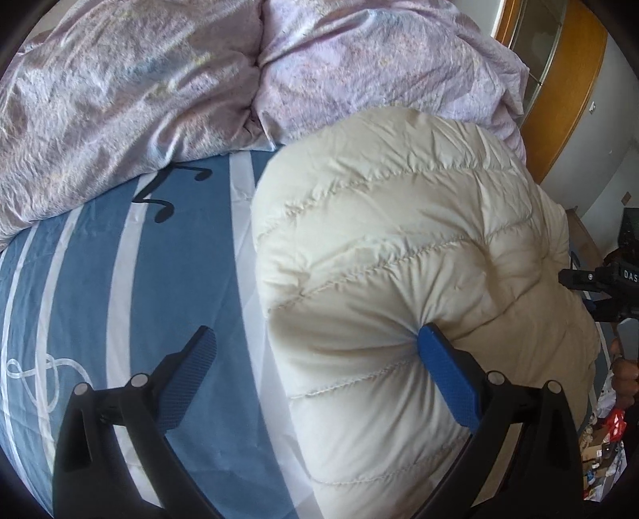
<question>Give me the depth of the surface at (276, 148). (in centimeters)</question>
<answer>29.8 cm</answer>
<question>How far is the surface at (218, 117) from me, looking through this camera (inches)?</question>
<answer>9.5 in</answer>
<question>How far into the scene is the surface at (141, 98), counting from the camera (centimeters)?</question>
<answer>18.8 cm</answer>
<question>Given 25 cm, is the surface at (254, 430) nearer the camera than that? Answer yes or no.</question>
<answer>yes</answer>
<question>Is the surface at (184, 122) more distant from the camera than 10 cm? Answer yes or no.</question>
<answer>yes</answer>
